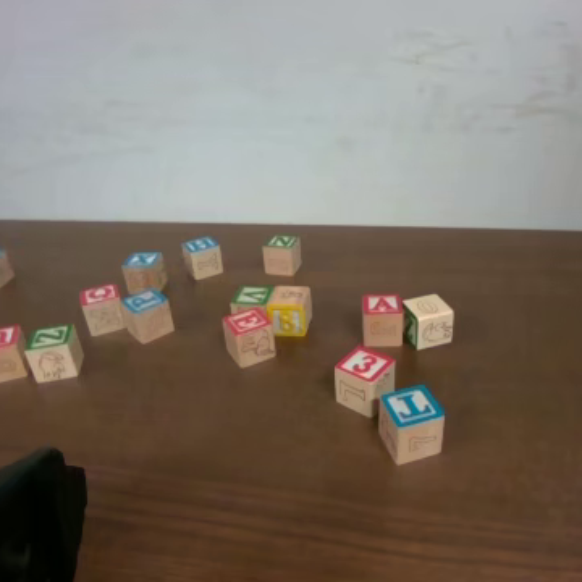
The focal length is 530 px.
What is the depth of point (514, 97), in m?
0.537
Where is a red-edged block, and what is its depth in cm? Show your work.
Pixel: (364, 371)
Edges: (349, 408), (377, 353)
Size in pixels = √((377 − 349)² + (408 − 353)²) = 62 px
Real size ≈ 4.1 cm
Depth = focal length × real size ÷ size in pixels = 530 × 4.1 ÷ 62 = 35.0 cm
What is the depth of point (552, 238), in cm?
57.9
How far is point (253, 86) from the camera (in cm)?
56.7
